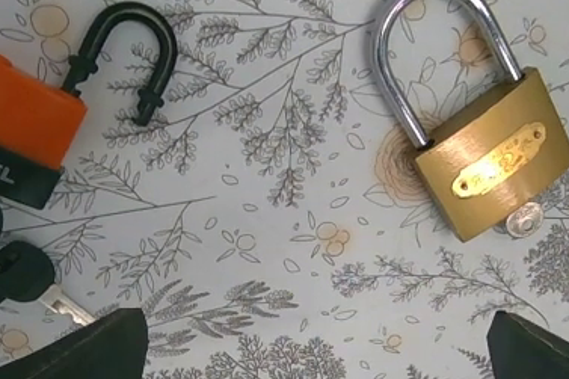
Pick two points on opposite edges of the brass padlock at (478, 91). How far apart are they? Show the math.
Actual span ≈ 5.6 cm
Edges: (405, 130), (519, 70)
Span in the image = √((519 − 405)² + (130 − 70)²) = 129 px
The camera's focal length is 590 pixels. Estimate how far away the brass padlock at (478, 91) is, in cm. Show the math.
Distance = focal length × actual span / span in the image = 590 × 5.6 / 129 = 25.6 cm
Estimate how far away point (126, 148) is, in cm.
23.3
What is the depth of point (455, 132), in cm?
25.0
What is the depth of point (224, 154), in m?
0.244
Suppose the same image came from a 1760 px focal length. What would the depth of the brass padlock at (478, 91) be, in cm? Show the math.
Distance = focal length × actual span / span in the image = 1760 × 5.6 / 129 = 76.4 cm
